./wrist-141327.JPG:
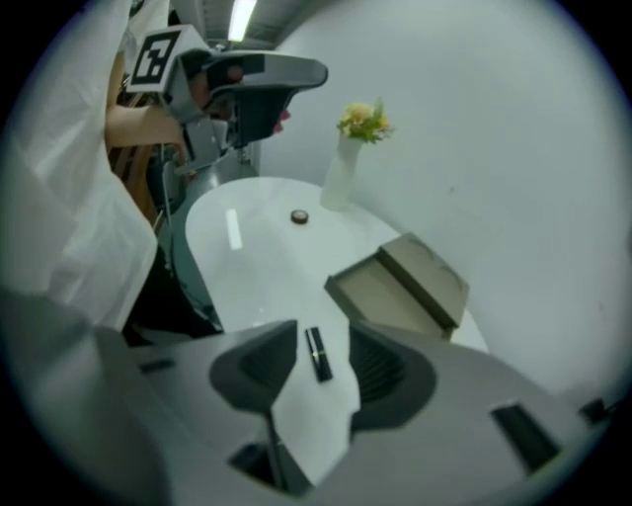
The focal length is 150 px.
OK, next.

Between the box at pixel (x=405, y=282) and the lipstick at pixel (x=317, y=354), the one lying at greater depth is the box.
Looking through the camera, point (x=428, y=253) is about 359 mm away.
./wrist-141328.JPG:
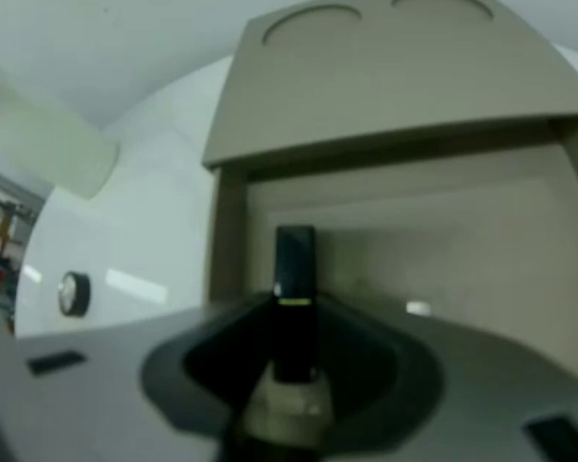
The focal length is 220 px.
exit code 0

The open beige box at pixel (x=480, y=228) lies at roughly 95 mm from the camera.
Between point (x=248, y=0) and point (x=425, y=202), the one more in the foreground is point (x=425, y=202).
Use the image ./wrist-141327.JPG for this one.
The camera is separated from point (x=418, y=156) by 384 mm.
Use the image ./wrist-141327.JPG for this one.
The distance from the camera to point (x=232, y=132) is 136 mm.
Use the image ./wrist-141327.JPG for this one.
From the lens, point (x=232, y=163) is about 3031 mm away.
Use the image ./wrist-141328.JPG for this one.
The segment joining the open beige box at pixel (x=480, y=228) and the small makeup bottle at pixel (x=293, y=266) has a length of 101 mm.
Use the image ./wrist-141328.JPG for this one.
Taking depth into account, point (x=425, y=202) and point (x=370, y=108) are 60 mm apart.
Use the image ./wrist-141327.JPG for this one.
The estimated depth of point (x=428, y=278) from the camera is 280 mm.
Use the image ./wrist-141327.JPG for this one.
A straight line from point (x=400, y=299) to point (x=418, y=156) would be 450 mm long.
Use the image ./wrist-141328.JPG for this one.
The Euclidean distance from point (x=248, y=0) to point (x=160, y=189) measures 246 mm.
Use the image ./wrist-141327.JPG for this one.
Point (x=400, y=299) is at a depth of 278 mm.
